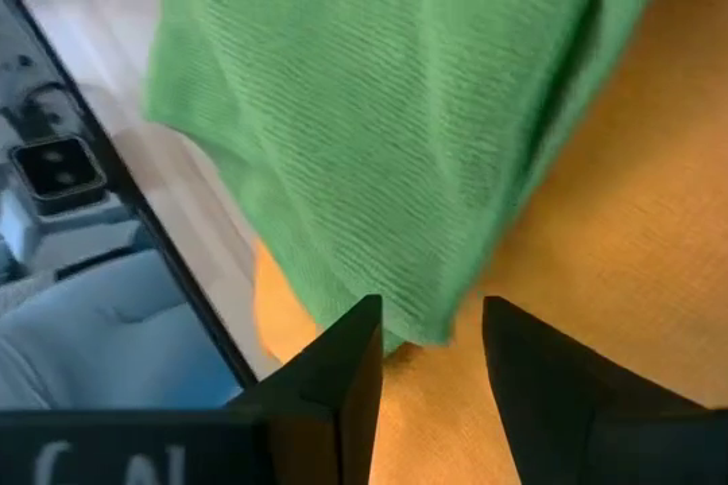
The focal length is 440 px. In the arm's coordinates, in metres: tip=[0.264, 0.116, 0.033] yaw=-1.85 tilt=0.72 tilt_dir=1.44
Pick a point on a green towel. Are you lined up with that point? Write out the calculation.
Green towel: at (422, 317)
Going straight down, the gripper lands at: (465, 302)
Gap right in the picture ≈ -0.010 m
Gap up in the picture ≈ -0.007 m
Picture right, in the arm's axes = (cos(yaw), sin(yaw)) = (cos(-1.85), sin(-1.85)) = (-0.276, -0.961)
Picture up, in the arm's axes = (-sin(yaw), cos(yaw)) = (0.961, -0.276)
Move = gap right × picture right + gap up × picture up = -0.010 × (-0.276, -0.961) + (-0.007) × (0.961, -0.276) = (-0.004, 0.012) m
Target = tip + move = (0.264, 0.116) + (-0.004, 0.012) = (0.260, 0.128) m
Distance to move = √((-0.004)² + 0.012²) = 0.013 m
Lined up (within 0.02 m)? 0.013 < 0.02, so yes
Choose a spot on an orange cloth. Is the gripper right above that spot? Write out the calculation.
Orange cloth: at (645, 271)
Going straight down, the gripper lands at: (465, 302)
Gap right in the picture ≈ 0.038 m
Gap up in the picture ≈ 0.020 m
Picture right, in the arm's axes = (cos(yaw), sin(yaw)) = (cos(-1.85), sin(-1.85)) = (-0.276, -0.961)
Picture up, in the arm's axes = (-sin(yaw), cos(yaw)) = (0.961, -0.276)
Move = gap right × picture right + gap up × picture up = 0.038 × (-0.276, -0.961) + 0.020 × (0.961, -0.276) = (0.009, -0.042) m
Target = tip + move = (0.264, 0.116) + (0.009, -0.042) = (0.273, 0.074) m
Distance to move = √(0.009² + (-0.042)²) = 0.043 m
Lined up (within 0.02 m)? 0.043 ≥ 0.02, so no
